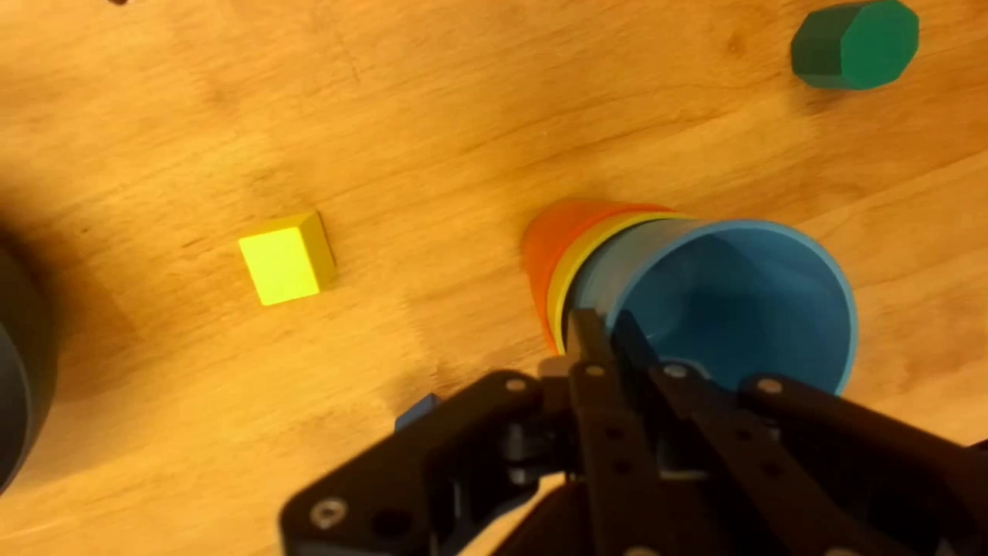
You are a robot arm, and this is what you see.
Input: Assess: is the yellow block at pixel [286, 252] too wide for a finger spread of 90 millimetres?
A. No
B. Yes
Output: A. No
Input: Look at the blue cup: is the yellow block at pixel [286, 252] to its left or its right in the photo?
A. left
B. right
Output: A. left
